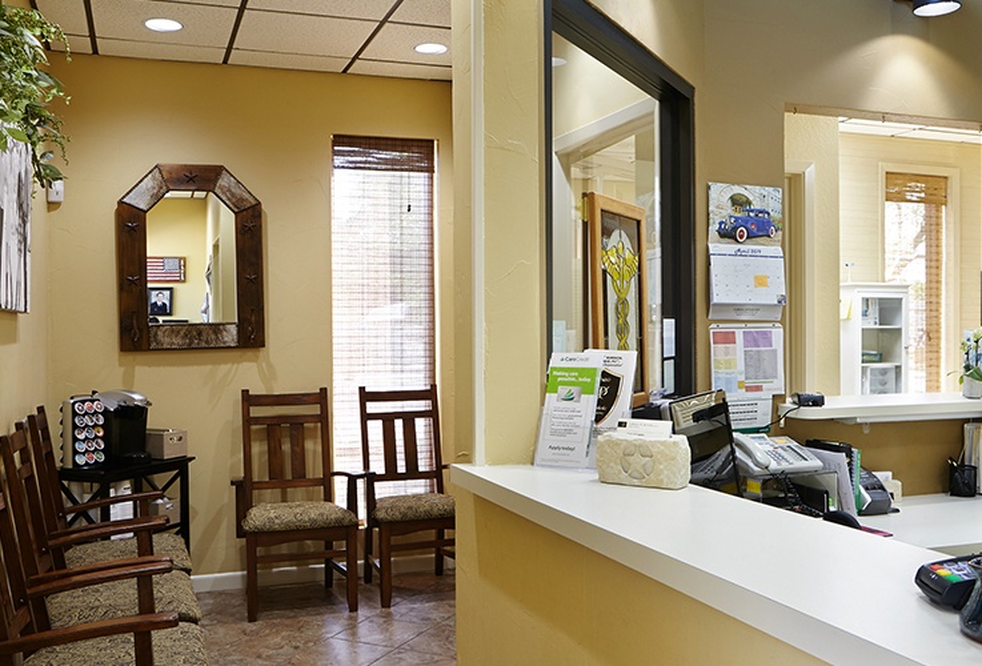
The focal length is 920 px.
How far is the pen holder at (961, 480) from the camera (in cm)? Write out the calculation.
Edge pixels: (963, 463), (963, 497)
Physical size ≈ 14.1 cm
Size in the image = 497 - 463 = 34 px
Depth = focal length × physical size / size in the image = 920 × 14.1 / 34 = 381.5 cm
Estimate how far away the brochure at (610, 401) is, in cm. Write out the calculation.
Edge pixels: (594, 349), (593, 467)
Physical size ≈ 28.5 cm
Size in the image = √((594 - 593)² + (467 - 349)²) = 118 px
Depth = focal length × physical size / size in the image = 920 × 28.5 / 118 = 222.2 cm
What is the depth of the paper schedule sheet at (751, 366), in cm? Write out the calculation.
Edge pixels: (746, 323), (746, 399)
Physical size ≈ 27.9 cm
Size in the image = 399 - 323 = 76 px
Depth = focal length × physical size / size in the image = 920 × 27.9 / 76 = 337.7 cm
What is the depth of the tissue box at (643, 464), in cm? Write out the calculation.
Edge pixels: (596, 459), (690, 463)
Physical size ≈ 19.6 cm
Size in the image = √((690 - 596)² + (463 - 459)²) = 94 px
Depth = focal length × physical size / size in the image = 920 × 19.6 / 94 = 191.8 cm
